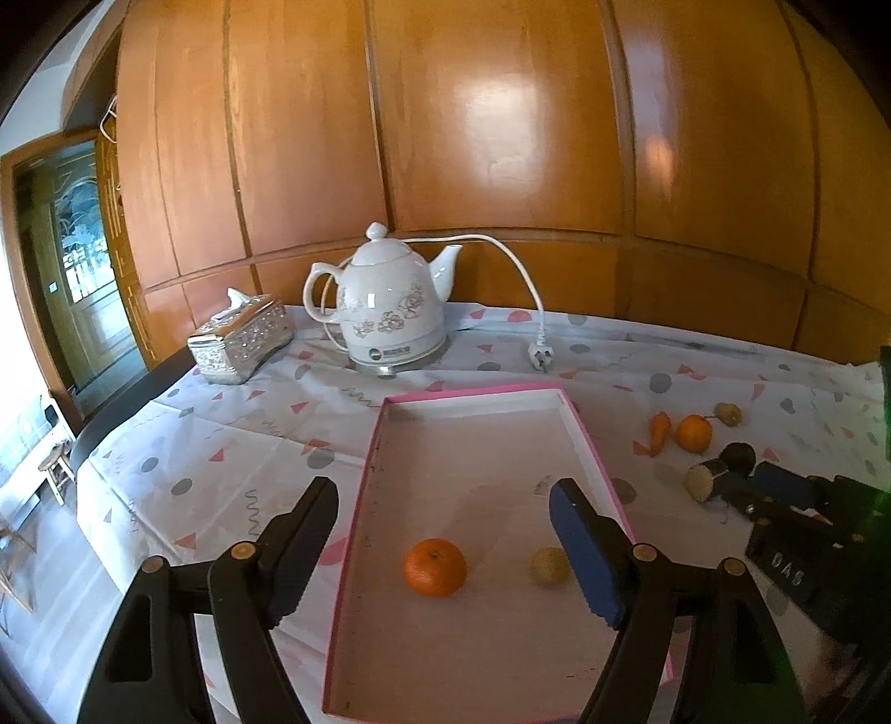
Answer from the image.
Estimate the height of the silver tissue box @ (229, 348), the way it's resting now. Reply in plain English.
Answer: It's 9.8 cm tall.
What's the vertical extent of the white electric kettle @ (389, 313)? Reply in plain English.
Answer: It's 15.8 cm tall.
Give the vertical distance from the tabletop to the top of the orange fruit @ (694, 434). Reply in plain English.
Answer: Its top is 2.3 cm up.
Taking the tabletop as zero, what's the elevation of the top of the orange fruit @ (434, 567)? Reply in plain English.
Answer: It reaches 4.0 cm.
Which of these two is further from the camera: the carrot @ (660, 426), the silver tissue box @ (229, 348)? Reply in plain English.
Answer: The silver tissue box is more distant.
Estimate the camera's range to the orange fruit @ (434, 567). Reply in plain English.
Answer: 18.3 cm or so.
